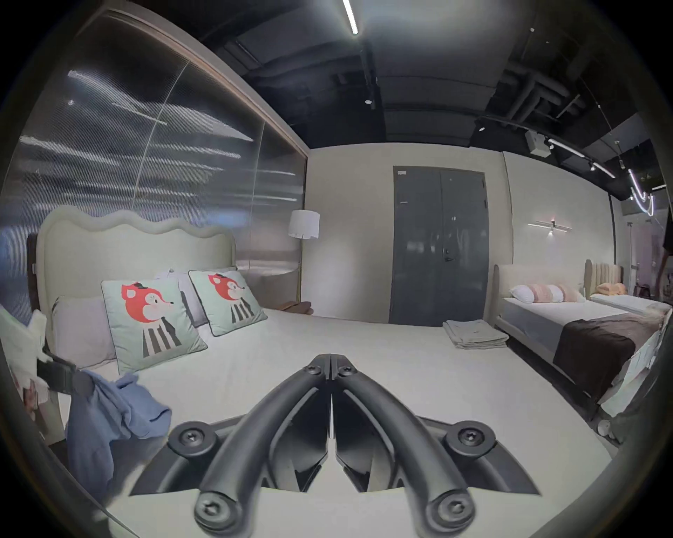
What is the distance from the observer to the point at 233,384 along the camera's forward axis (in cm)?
51.6

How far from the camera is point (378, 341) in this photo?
37.28 inches

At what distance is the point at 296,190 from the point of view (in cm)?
278.4

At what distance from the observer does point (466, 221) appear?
2.391m

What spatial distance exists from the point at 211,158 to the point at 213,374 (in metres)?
1.606

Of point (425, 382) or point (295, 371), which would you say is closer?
point (425, 382)

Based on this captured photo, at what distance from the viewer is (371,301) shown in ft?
9.227

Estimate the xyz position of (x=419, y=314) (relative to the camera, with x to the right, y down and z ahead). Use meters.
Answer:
(1.180, 0.623, 2.633)

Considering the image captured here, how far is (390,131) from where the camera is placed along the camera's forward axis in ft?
7.798

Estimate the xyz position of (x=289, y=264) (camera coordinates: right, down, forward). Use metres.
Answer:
(-0.644, -0.075, 2.664)

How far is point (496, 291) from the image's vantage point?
218.1 cm

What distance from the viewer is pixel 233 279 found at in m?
1.158

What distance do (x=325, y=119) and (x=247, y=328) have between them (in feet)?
11.705

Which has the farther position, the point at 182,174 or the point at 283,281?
the point at 283,281

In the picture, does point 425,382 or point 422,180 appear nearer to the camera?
point 425,382

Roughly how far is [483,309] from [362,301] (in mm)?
1828

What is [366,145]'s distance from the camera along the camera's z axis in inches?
107.75

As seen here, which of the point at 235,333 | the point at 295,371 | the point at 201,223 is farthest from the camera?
the point at 201,223

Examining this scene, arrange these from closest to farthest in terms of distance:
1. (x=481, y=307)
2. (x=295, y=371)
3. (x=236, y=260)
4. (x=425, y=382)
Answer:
(x=425, y=382)
(x=295, y=371)
(x=236, y=260)
(x=481, y=307)

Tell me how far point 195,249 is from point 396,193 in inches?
100.84

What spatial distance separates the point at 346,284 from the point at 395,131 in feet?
7.838

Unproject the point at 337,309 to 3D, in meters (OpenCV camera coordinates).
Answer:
(0.011, 0.589, 2.947)

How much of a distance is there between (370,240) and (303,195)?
1277 millimetres
